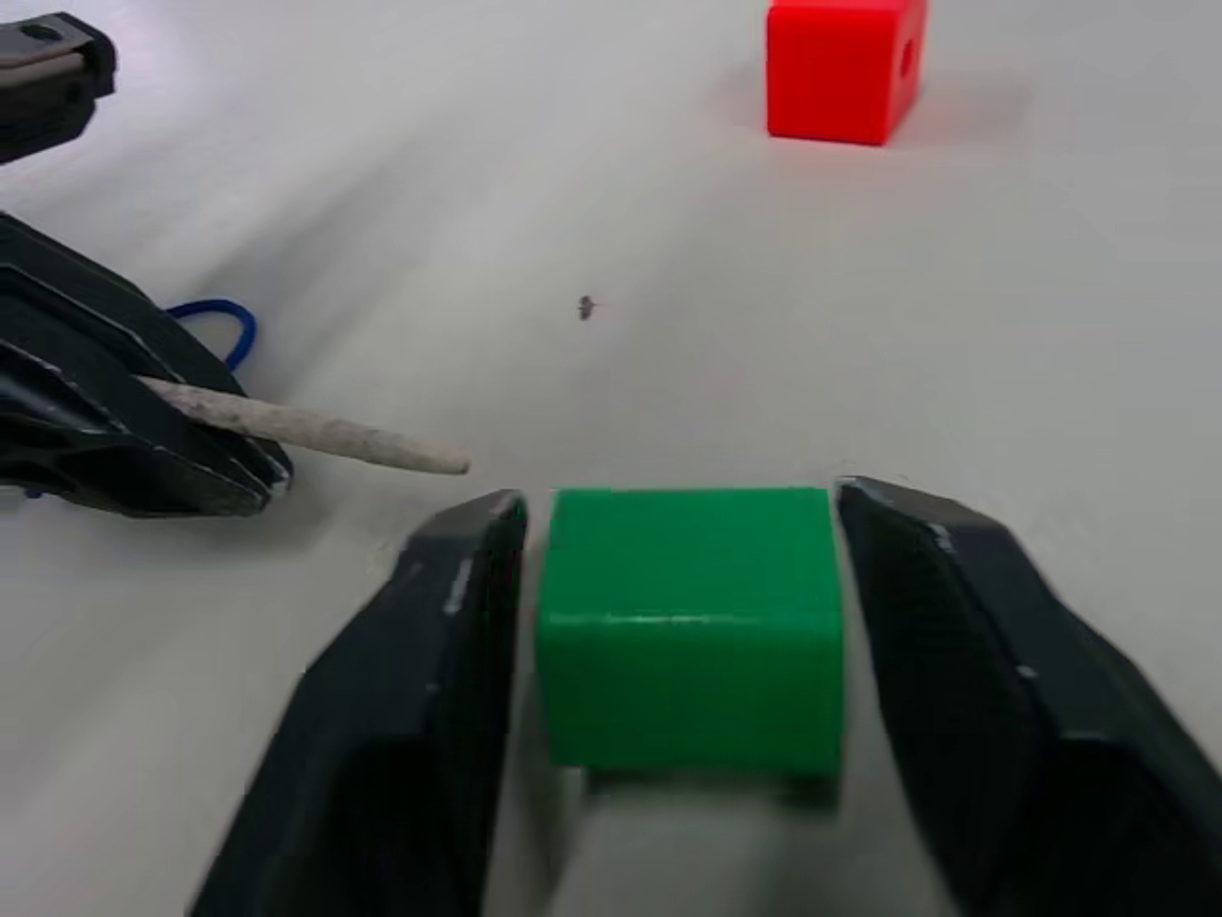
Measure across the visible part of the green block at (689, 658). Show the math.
True span ≈ 3.1 cm
Endpoints: (689, 491), (689, 767)
Span in the image = 767 − 491 = 276 px
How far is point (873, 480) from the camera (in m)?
0.102
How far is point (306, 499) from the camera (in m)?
0.119
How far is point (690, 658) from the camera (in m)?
0.075
